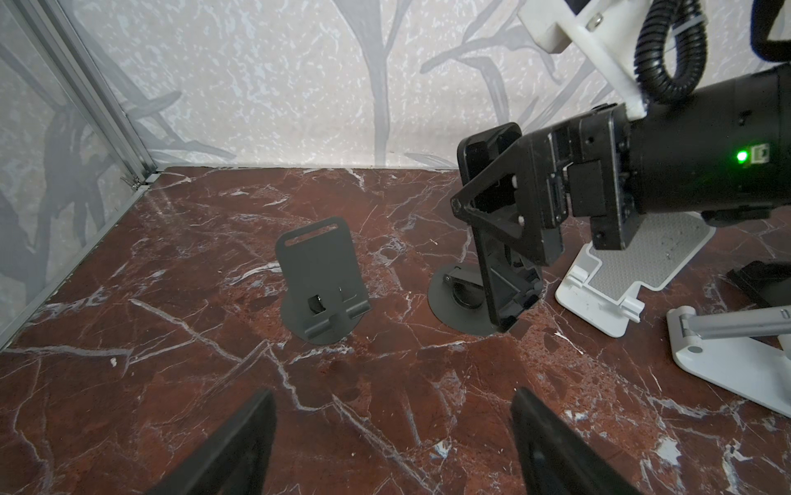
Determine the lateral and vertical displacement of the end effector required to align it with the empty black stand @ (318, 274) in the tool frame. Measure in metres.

left 0.060; down 0.031

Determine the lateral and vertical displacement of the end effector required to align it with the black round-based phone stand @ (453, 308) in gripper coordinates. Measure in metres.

right 0.061; down 0.092

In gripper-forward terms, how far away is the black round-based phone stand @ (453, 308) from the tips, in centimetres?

16.2

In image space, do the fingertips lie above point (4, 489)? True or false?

true

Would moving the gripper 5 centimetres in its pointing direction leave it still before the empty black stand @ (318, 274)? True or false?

true

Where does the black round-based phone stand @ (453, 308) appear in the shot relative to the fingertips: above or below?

above

